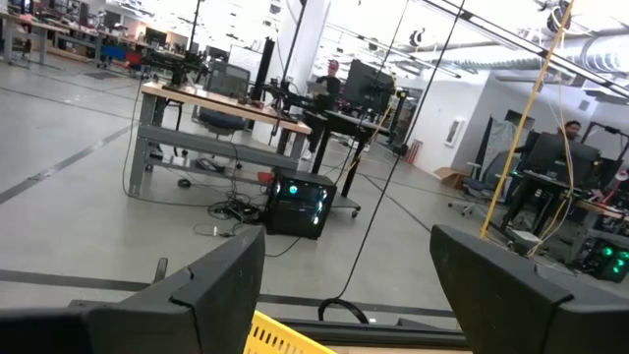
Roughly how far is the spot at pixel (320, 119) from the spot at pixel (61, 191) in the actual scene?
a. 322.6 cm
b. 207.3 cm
b
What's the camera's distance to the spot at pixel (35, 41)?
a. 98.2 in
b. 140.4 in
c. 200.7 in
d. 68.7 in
c
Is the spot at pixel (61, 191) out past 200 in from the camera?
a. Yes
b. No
b
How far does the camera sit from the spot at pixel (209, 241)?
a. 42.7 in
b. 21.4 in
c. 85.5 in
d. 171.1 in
c
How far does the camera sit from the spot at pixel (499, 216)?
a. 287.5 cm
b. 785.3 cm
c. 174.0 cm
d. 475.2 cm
d
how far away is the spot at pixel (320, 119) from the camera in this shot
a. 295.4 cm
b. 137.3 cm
a
